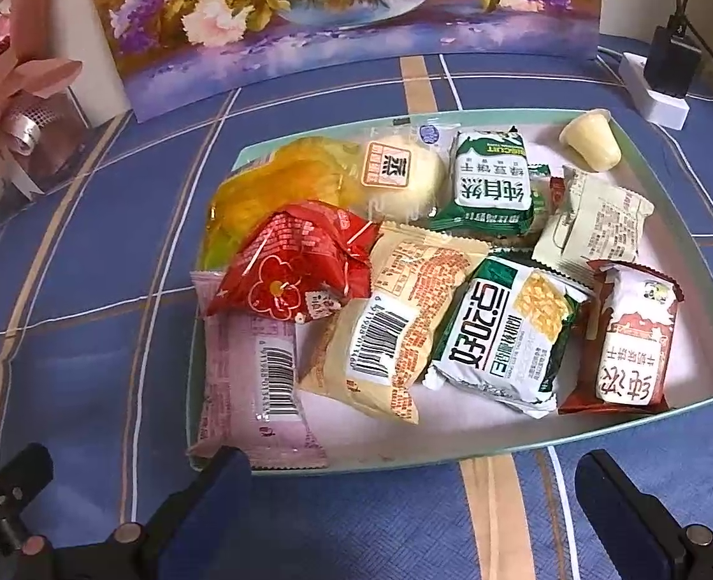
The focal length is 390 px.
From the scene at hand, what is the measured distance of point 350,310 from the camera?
0.174 meters

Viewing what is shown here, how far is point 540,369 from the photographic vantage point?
0.151m

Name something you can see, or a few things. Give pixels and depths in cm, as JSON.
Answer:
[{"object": "yellow bag", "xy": [269, 185], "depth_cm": 20.7}, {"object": "pink packet", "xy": [253, 390], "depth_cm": 16.3}, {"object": "red packet", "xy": [295, 262], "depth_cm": 17.2}, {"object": "brown packet", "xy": [636, 345], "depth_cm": 14.4}]

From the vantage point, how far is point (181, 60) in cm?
38.7

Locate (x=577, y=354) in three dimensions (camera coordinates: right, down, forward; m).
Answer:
(0.111, 0.031, 0.173)

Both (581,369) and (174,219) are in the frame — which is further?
(174,219)

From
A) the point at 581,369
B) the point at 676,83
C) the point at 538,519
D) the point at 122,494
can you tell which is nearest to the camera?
the point at 538,519

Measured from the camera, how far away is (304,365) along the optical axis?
0.194 meters

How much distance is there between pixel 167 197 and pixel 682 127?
502 millimetres

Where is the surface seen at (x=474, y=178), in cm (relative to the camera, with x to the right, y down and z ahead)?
(5.9, -5.9, 19.1)

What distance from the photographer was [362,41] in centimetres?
37.7

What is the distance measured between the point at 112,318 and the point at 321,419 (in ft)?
0.631

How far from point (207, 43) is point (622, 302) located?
0.480 meters

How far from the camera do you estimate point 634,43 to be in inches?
15.09

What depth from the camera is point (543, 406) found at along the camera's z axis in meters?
0.153

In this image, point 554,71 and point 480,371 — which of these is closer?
point 480,371

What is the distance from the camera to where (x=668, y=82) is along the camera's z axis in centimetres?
24.7

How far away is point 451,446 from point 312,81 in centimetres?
38.4
